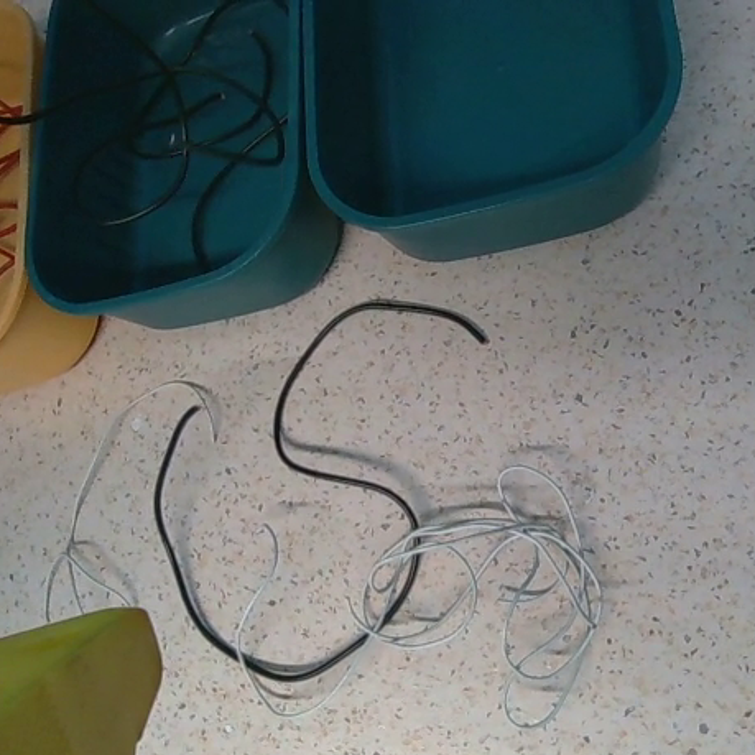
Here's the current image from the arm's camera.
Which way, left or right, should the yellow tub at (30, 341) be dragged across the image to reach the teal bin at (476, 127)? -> Right
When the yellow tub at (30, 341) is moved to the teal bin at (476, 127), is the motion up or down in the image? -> Up
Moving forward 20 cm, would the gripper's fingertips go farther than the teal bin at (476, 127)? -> No
